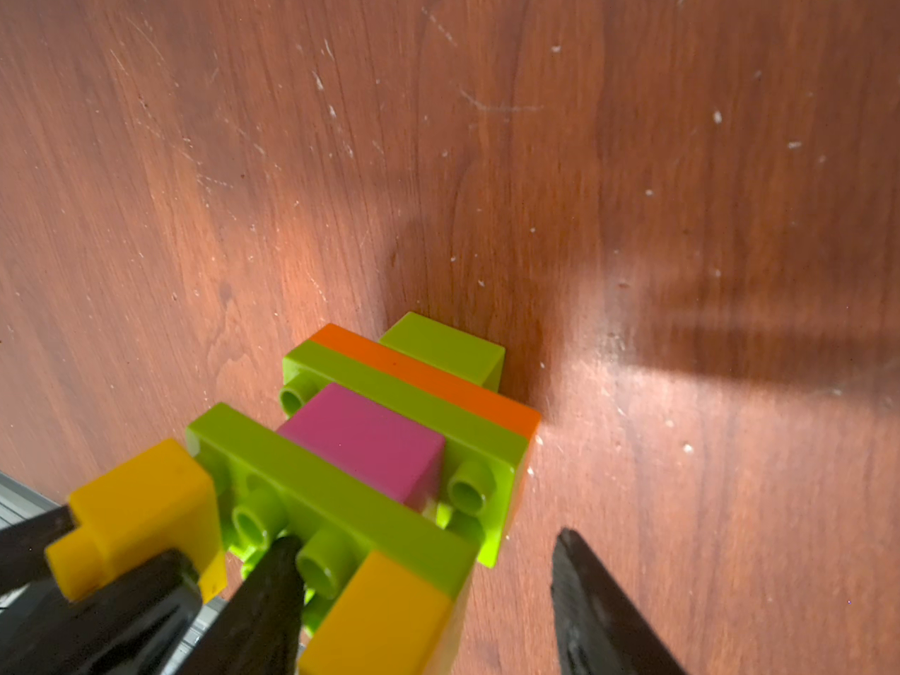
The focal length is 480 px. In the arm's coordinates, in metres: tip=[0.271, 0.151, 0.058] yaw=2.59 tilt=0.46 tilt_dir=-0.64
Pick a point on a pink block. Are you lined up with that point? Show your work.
Pink block: at (387, 450)
Spot straight below the gripper: (460, 514)
Gap right in the image ≈ -0.012 m
Gap up in the image ≈ 0.018 m
Image right, in the arm's axes = (cos(yaw), sin(yaw)) = (cos(2.59), sin(2.59)) = (-0.852, 0.524)
Image up, in the arm's axes = (-sin(yaw), cos(yaw)) = (-0.524, -0.852)
Move = gap right · image right + gap up · image up = -0.012 · (-0.852, 0.524) + 0.018 · (-0.524, -0.852) = (0.001, -0.022) m
Target = tip + move = (0.271, 0.151) + (0.001, -0.022) = (0.272, 0.129) m
Distance to move = √(0.001² + (-0.022)²) = 0.022 m
Lined up (within 0.02 m)? 0.022 ≥ 0.02, so no
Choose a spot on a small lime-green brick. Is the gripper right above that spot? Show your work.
Small lime-green brick: at (429, 341)
Spot straight below the gripper: (460, 514)
Gap right in the image ≈ -0.023 m
Gap up in the image ≈ 0.019 m
Image right, in the arm's axes = (cos(yaw), sin(yaw)) = (cos(2.59), sin(2.59)) = (-0.852, 0.524)
Image up, in the arm's axes = (-sin(yaw), cos(yaw)) = (-0.524, -0.852)
Move = gap right · image right + gap up · image up = -0.023 · (-0.852, 0.524) + 0.019 · (-0.524, -0.852) = (0.010, -0.028) m
Target = tip + move = (0.271, 0.151) + (0.010, -0.028) = (0.281, 0.123) m
Distance to move = √(0.010² + (-0.028)²) = 0.030 m
Lined up (within 0.02 m)? 0.030 ≥ 0.02, so no
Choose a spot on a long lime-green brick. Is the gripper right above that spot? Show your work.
Long lime-green brick: at (240, 450)
Spot straight below the gripper: (460, 514)
Gap right in the image ≈ -0.036 m
Gap up in the image ≈ 0.021 m
Image right, in the arm's axes = (cos(yaw), sin(yaw)) = (cos(2.59), sin(2.59)) = (-0.852, 0.524)
Image up, in the arm's axes = (-sin(yaw), cos(yaw)) = (-0.524, -0.852)
Move = gap right · image right + gap up · image up = -0.036 · (-0.852, 0.524) + 0.021 · (-0.524, -0.852) = (0.020, -0.037) m
Target = tip + move = (0.271, 0.151) + (0.020, -0.037) = (0.291, 0.114) m
Distance to move = √(0.020² + (-0.037)²) = 0.042 m
Lined up (within 0.02 m)? 0.042 ≥ 0.02, so no
